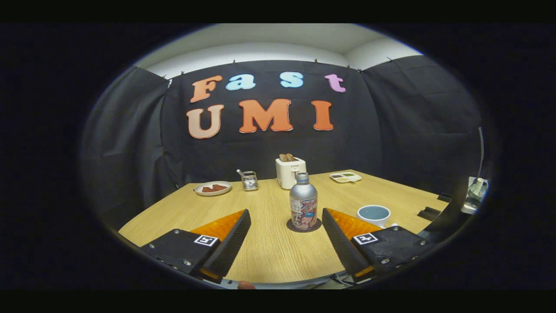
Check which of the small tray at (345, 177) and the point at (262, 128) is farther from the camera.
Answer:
point at (262, 128)
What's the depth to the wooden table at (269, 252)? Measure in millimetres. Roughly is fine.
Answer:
246
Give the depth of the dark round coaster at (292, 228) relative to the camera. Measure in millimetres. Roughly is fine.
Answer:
338
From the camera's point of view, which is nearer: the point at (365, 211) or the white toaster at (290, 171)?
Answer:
point at (365, 211)
